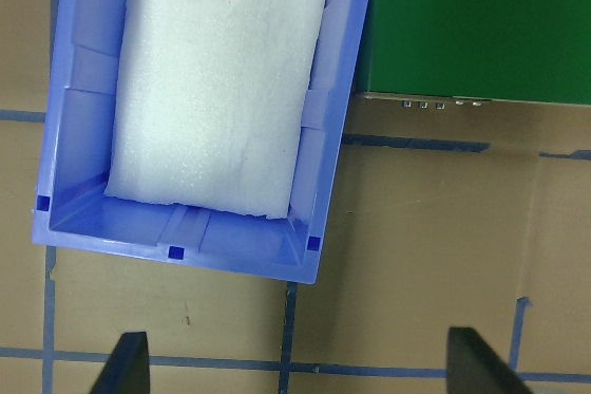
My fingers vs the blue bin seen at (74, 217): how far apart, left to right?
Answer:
Roughly 152 millimetres left for the blue bin.
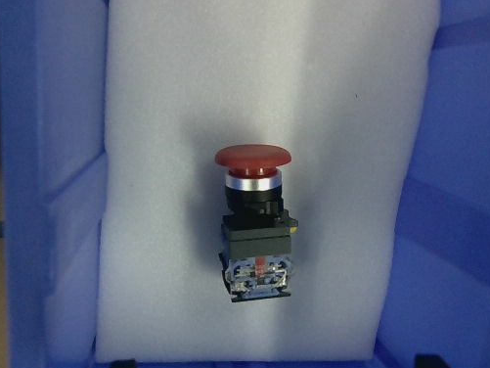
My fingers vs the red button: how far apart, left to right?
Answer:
Roughly 5 millimetres left for the red button.
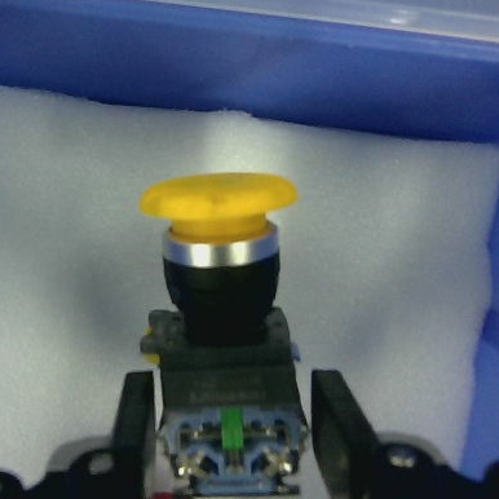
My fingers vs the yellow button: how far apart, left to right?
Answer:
Roughly 7 millimetres left for the yellow button.
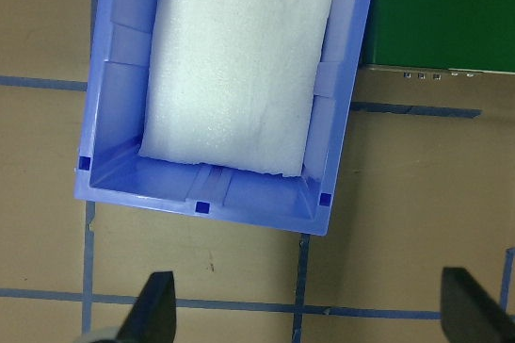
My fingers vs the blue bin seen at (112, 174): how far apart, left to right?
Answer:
Roughly 149 millimetres left for the blue bin.
